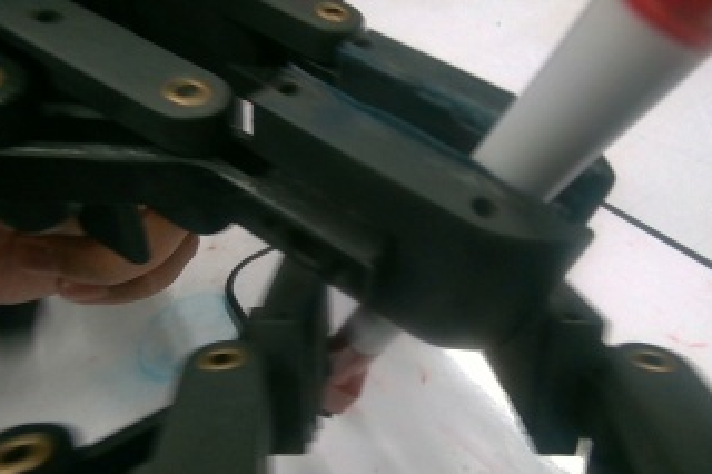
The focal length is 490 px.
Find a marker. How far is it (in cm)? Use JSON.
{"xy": [635, 43], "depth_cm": 4.9}
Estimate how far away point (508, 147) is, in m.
0.064
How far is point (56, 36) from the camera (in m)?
0.071
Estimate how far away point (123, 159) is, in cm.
7.4
